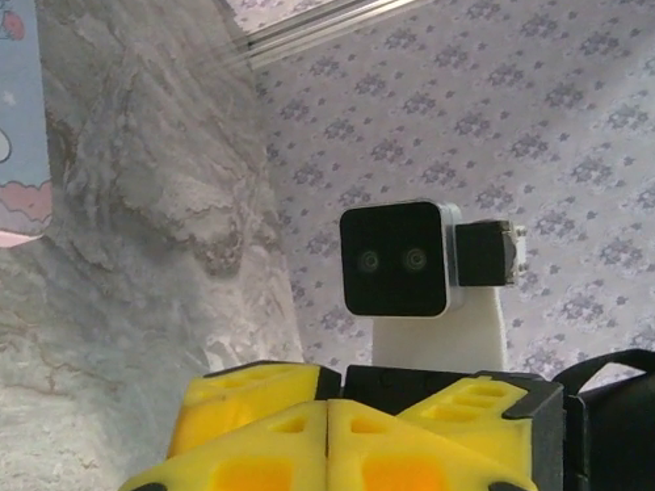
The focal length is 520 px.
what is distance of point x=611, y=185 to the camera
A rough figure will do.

68 centimetres

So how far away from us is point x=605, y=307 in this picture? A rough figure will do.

66 centimetres

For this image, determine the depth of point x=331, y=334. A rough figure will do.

75 centimetres

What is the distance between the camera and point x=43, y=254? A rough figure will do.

30 centimetres

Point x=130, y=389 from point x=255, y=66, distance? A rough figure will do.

66 centimetres

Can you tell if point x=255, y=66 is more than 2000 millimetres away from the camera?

no

